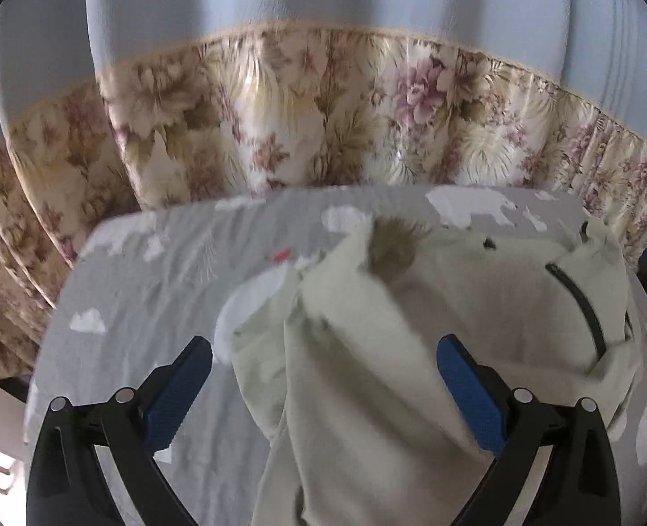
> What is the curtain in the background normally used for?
It is normally used to cover a window and block light or give privacy.
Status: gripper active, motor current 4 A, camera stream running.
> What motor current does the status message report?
The reported motor current is 4 A.
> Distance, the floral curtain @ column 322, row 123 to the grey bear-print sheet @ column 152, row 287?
The distance from the floral curtain @ column 322, row 123 to the grey bear-print sheet @ column 152, row 287 is 33.3 cm.
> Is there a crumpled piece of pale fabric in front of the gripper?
Yes, a crumpled pale piece of fabric is lying there.
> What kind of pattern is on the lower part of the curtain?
Floral
